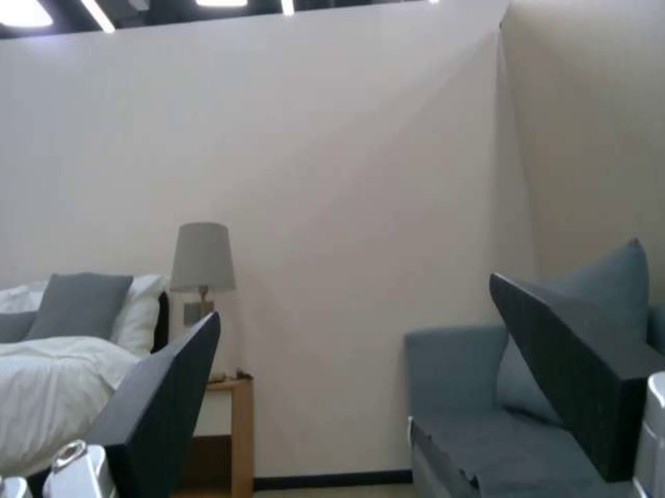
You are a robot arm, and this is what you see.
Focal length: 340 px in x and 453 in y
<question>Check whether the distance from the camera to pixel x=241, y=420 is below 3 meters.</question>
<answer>Yes.</answer>
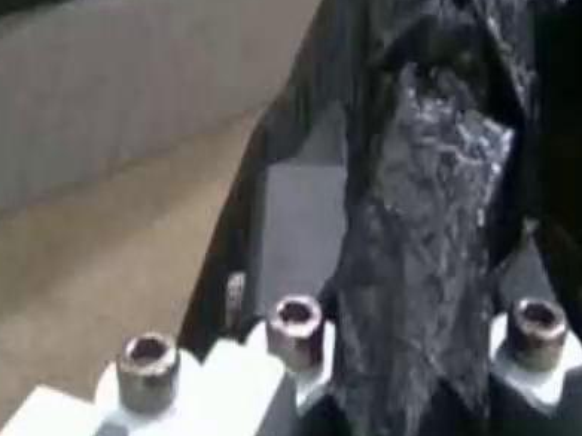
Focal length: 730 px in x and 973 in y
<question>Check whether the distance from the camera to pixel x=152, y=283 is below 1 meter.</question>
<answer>Yes.</answer>
